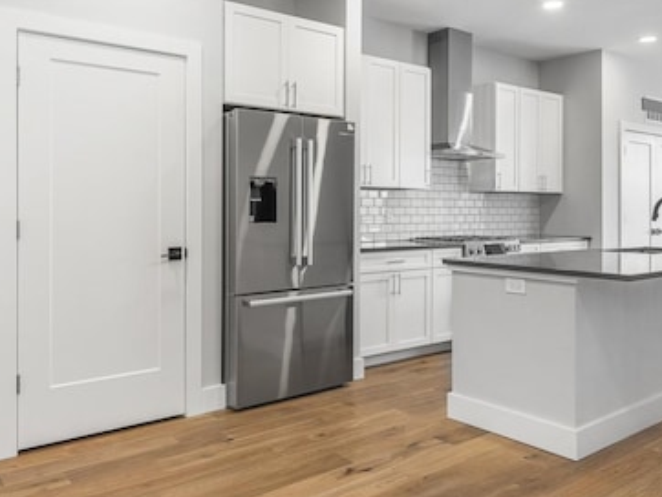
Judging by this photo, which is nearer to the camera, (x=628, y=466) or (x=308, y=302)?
(x=628, y=466)

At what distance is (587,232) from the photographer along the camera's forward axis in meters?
6.70

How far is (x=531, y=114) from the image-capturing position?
256 inches

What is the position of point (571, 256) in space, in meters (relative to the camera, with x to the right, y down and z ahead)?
(1.43, 0.05, 3.79)

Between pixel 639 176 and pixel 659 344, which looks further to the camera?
pixel 639 176

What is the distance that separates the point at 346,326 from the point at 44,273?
6.28 ft

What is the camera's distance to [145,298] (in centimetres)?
358

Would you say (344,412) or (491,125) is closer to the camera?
(344,412)

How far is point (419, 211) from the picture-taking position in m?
6.01

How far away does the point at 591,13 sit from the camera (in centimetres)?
536

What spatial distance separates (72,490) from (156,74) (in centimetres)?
212

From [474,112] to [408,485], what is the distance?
167 inches

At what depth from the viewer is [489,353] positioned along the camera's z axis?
348cm

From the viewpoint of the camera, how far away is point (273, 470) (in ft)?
9.86

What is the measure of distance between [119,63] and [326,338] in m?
2.08

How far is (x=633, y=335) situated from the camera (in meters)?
3.42

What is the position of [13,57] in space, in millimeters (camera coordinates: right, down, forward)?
(-1520, -922, 3115)

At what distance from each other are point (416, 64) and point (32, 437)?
4.33m

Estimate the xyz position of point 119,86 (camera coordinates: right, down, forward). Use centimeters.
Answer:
(-112, -86, 343)

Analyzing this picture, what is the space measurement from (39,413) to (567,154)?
5.67 metres

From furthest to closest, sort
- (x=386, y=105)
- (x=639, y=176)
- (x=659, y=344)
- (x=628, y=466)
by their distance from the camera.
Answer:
(x=639, y=176)
(x=386, y=105)
(x=659, y=344)
(x=628, y=466)

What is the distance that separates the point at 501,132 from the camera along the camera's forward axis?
20.3ft

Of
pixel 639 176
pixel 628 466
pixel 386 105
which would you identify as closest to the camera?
pixel 628 466
